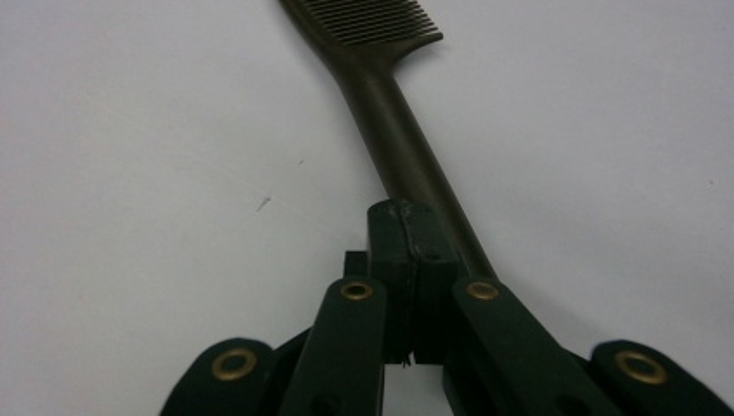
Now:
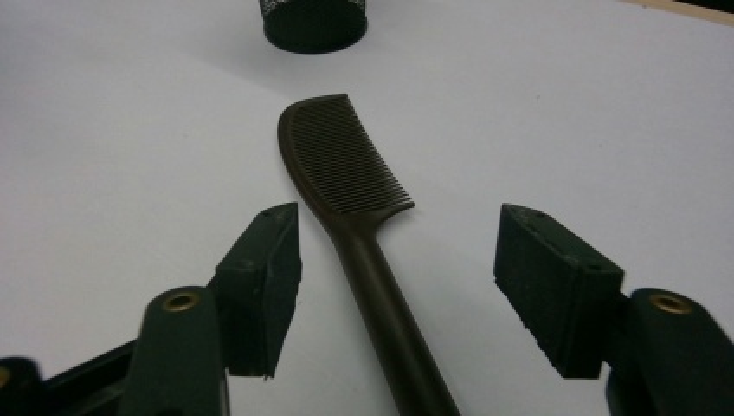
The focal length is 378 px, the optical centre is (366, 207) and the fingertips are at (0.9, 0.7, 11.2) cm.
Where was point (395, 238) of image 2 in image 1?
[418, 78]
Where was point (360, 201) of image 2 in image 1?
[372, 31]
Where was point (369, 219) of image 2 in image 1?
[384, 53]
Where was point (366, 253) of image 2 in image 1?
[380, 94]
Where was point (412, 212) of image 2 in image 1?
[440, 47]
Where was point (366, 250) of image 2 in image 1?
[380, 90]
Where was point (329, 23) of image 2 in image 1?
out of view
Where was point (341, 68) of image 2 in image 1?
out of view
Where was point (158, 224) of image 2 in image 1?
[110, 75]
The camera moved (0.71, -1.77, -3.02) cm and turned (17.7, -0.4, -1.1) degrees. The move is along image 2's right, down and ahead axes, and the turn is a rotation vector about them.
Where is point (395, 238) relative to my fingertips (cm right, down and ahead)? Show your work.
Same point in image 1: (418, 78)
Lens distortion: small
Corrected for the turn = (418, 78) rotated by (-17.7, 0.4, 1.1) degrees = (419, 200)
Disparity in y = 200 - 238 = -38 px
Pixels from centre = 200 - 207 = -7 px
Depth = (focal length * move down - pixels from centre * move ahead) / disparity = (378 * (-1.77) - (-7) * (-3.02)) / (-38) = (-669.06 - 21.14) / (-38) = -690.2 / (-38) = 18.2 cm
Right of the camera = (x - centre x) * depth / focal length = (395 - 366) * 18.2 / 378 = 1.4 cm
Down from the camera = (y - centre y) * depth / focal length = (238 - 207) * 18.2 / 378 = 1.5 cm
Offset = (right, down, depth) - fingertips = (1.4, 1.5, 18.2) - (0.9, 0.7, 11.2) = (0.5, 0.8, 7.0) cm
Between the fingers? no
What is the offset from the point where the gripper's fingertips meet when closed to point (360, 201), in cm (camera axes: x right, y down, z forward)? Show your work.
Same point in image 1: (372, 31)
Lens distortion: small
Corrected for the turn = (372, 31) rotated by (-17.7, 0.4, 1.1) degrees = (376, 159)
Disparity in y = 159 - 201 = -42 px
Pixels from centre = 159 - 207 = -48 px
Depth = (focal length * move down - pixels from centre * move ahead) / disparity = (378 * (-1.77) - (-48) * (-3.02)) / (-42) = (-669.06 - 144.96) / (-42) = -814.02 / (-42) = 19.4 cm
Right of the camera = (x - centre x) * depth / focal length = (360 - 366) * 19.4 / 378 = -0.3 cm
Down from the camera = (y - centre y) * depth / focal length = (201 - 207) * 19.4 / 378 = -0.3 cm
Offset = (right, down, depth) - fingertips = (-0.3, -0.3, 19.4) - (0.9, 0.7, 11.2) = (-1.2, -1.0, 8.2) cm
Between the fingers? no
